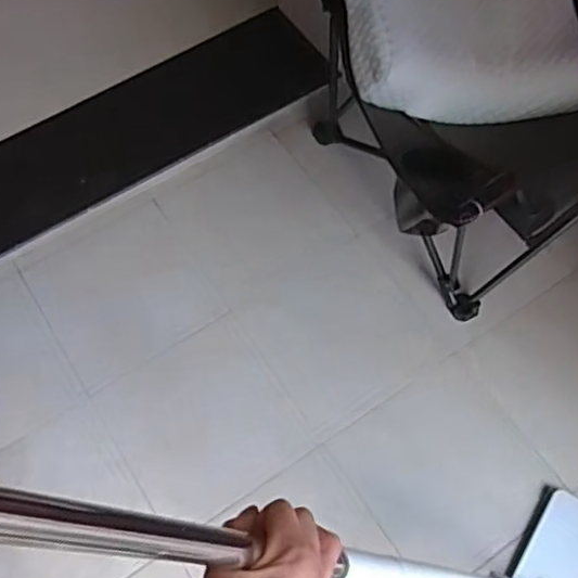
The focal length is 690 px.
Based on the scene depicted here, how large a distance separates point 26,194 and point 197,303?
441 millimetres

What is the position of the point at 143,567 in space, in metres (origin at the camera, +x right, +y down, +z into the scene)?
(-0.228, 0.436, 1.089)

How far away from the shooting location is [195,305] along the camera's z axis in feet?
4.354

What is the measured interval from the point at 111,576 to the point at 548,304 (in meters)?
0.906

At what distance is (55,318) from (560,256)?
38.58 inches

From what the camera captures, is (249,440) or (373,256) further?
(373,256)

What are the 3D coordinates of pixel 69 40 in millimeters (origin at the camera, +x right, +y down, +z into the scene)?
(-555, -629, 1711)

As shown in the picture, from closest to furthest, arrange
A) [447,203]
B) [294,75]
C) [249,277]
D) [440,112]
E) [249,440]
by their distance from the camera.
[447,203] → [440,112] → [249,440] → [249,277] → [294,75]

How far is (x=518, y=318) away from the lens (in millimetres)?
1301

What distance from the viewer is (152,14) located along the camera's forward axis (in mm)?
1745

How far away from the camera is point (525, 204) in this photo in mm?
966

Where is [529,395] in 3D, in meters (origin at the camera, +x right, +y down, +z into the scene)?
(0.422, 0.186, 1.233)

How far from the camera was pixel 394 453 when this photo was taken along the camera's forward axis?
119.6 centimetres

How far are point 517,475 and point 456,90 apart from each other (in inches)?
25.18

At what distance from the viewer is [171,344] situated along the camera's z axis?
4.257ft

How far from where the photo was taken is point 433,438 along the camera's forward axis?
120.4cm

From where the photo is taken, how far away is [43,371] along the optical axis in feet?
4.123

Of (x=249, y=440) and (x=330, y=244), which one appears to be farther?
(x=330, y=244)

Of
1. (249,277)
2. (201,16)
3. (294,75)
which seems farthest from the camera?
(201,16)

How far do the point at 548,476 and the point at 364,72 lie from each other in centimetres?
72.8

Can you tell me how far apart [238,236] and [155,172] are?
8.62 inches

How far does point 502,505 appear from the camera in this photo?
1157 mm

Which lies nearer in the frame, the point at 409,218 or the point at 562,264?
the point at 409,218
